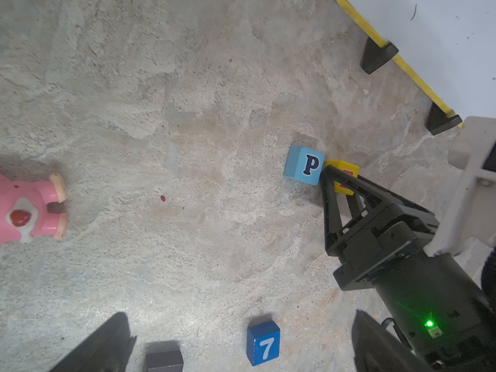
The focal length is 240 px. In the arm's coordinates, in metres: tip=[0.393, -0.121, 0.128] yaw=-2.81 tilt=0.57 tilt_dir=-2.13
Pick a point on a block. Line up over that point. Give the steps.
Block: at (263, 334)
Going straight down, the gripper lands at: (180, 234)
Error right in the picture ≈ 0.072 m
Error up in the picture ≈ -0.099 m
Picture right, in the arm's axes = (cos(yaw), sin(yaw)) = (cos(-2.81), sin(-2.81)) = (-0.946, -0.326)
Picture up, in the arm's axes = (-sin(yaw), cos(yaw)) = (0.326, -0.946)
Move = error right × picture right + error up × picture up = 0.072 × (-0.946, -0.326) + (-0.099) × (0.326, -0.946) = (-0.100, 0.070) m
Target = tip + move = (0.393, -0.121) + (-0.100, 0.070) = (0.293, -0.051) m
Length of the move = √((-0.100)² + 0.070²) = 0.122 m
Lined up already (within 0.02 m)? 0.122 ≥ 0.02, so no
